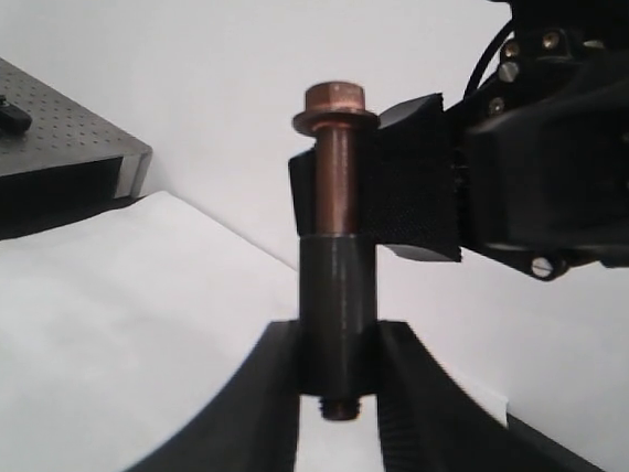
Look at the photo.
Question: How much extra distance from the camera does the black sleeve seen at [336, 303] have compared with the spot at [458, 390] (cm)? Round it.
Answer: Approximately 3 centimeters.

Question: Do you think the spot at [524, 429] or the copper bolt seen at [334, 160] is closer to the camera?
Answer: Should be the copper bolt seen at [334, 160].

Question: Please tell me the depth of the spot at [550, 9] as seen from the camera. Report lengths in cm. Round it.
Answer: It's about 16 centimeters away.

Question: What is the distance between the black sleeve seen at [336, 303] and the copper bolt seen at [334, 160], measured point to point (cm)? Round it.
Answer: My estimate is 3 centimeters.

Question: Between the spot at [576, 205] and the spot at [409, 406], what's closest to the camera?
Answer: The spot at [409, 406] sits closer.

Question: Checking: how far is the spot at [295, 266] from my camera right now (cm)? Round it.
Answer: Roughly 78 centimeters from the viewpoint.

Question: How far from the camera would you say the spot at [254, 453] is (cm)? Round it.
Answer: Roughly 7 centimeters.

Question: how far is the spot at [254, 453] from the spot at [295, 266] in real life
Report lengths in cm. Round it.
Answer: Somewhere around 71 centimeters.

